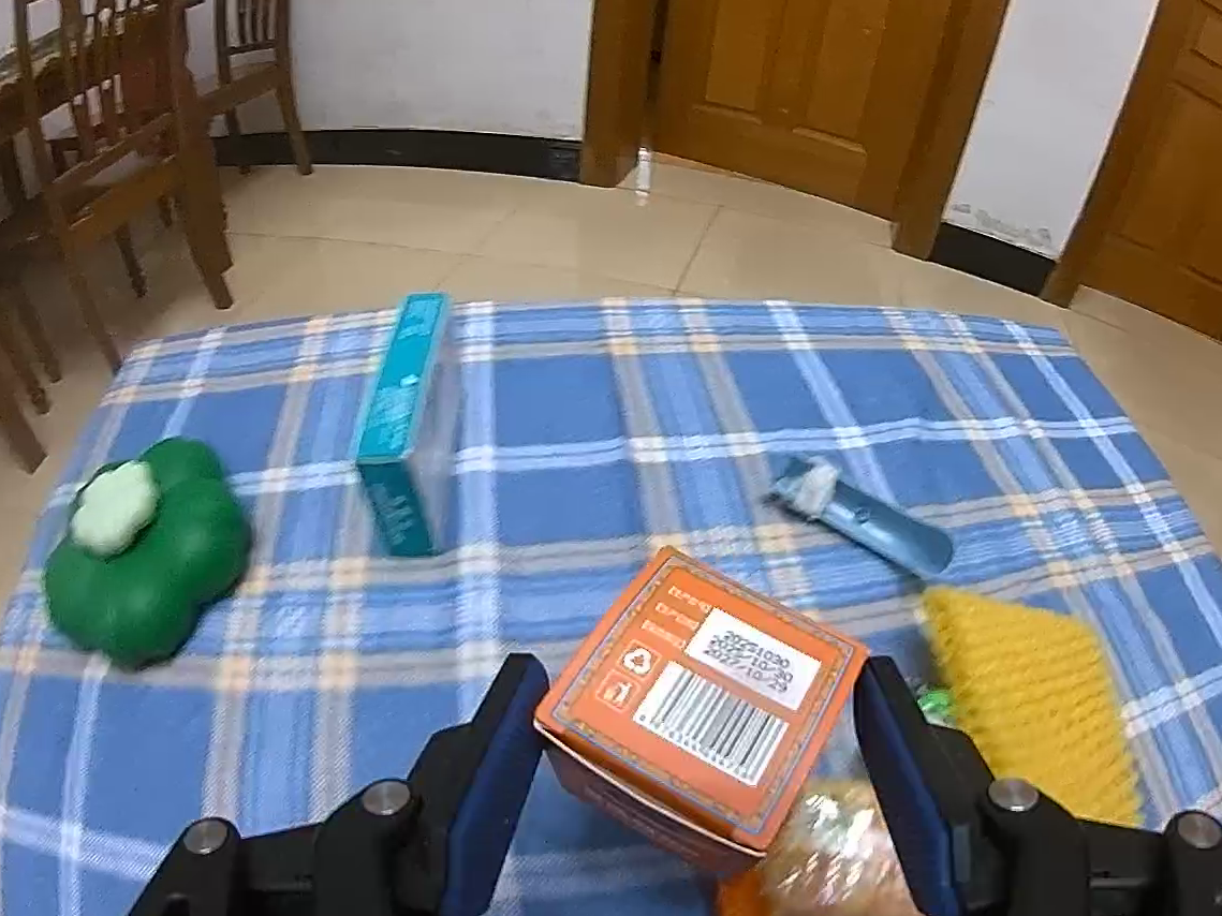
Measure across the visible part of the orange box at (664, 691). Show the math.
True size ~ 4.3 cm
Edge pixels: (581, 646), (808, 770)
Size in the image = sqrt((808 - 581)**2 + (770 - 646)**2) = 259 px
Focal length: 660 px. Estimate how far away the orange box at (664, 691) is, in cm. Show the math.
Distance = focal length * true size / size in the image = 660 * 4.3 / 259 = 11.0 cm
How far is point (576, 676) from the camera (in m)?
0.105
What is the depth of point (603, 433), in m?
0.259
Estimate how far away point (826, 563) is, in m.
0.231
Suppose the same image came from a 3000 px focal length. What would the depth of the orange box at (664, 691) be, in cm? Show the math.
Distance = focal length * true size / size in the image = 3000 * 4.3 / 259 = 49.8 cm
